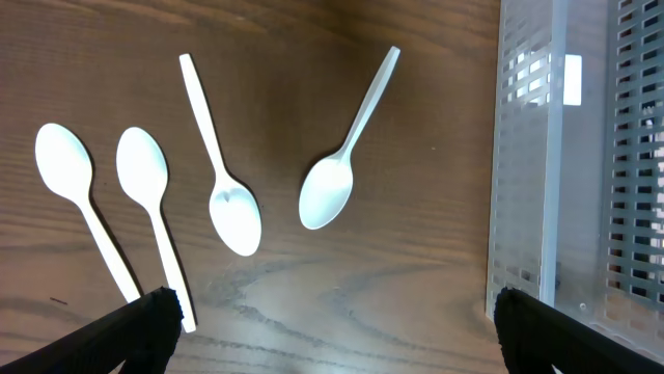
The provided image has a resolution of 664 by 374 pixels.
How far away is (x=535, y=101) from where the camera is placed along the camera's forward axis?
0.231 m

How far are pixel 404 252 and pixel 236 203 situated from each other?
0.146 m

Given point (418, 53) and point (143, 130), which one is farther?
point (418, 53)

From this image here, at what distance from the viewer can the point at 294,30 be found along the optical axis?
281 millimetres

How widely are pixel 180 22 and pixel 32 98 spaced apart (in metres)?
0.129

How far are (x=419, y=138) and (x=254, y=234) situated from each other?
0.160 meters

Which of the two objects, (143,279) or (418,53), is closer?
(143,279)

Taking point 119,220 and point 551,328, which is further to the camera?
point 119,220

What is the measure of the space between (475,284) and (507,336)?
22.3 cm

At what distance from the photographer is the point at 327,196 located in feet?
0.909

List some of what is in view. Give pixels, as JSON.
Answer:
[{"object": "clear container", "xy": [529, 156]}]

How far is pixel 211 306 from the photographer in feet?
0.897

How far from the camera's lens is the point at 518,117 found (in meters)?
0.255

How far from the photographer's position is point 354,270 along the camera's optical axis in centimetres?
28.4

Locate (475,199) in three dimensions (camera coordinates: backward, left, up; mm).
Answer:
(-293, -123, -11)

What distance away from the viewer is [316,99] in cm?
28.2

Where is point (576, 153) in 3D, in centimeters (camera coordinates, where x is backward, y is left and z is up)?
(-29.9, -21.6, 3.1)

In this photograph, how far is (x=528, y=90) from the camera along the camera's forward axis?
0.242 metres
